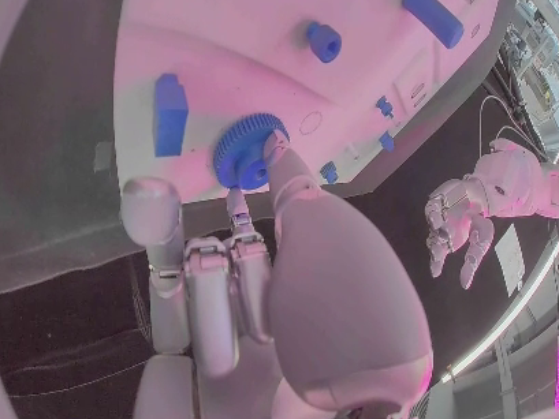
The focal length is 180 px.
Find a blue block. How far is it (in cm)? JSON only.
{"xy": [170, 112], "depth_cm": 5.7}
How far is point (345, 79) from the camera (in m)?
0.12
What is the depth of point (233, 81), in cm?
8.8
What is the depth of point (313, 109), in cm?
14.5
